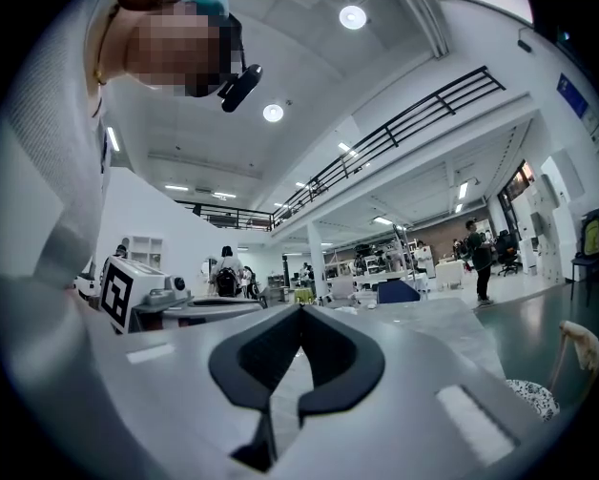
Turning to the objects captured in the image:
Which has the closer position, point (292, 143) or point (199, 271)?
point (199, 271)

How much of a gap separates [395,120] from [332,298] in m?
3.862

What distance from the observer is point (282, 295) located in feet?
18.370

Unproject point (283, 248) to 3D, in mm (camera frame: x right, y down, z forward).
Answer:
(-674, 369, 6143)

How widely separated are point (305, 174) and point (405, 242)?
3.979m

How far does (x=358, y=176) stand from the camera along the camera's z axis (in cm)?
257.1

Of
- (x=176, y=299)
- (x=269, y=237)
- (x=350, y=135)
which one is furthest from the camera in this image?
(x=269, y=237)

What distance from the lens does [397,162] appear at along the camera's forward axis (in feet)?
6.528

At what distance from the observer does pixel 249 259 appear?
5.562 m

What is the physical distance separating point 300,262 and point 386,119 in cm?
553.4

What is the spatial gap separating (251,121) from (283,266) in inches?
206.42

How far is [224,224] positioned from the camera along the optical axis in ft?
16.790

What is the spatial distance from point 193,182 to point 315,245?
17.541ft

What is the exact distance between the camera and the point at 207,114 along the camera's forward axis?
272.9 centimetres

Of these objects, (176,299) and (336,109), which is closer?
(176,299)

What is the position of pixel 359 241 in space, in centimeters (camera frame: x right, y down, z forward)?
(134.1, 4.7, 310.2)

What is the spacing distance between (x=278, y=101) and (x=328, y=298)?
16.324ft

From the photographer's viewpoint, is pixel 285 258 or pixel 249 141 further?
pixel 285 258

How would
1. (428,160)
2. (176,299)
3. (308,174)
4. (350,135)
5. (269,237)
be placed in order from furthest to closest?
(269,237)
(308,174)
(350,135)
(428,160)
(176,299)

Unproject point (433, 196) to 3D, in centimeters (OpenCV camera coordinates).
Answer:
(368.3, -118.6, 299.2)

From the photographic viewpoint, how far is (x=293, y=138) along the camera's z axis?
384.2cm

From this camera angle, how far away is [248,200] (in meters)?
6.249

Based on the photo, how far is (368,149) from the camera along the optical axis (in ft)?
8.560
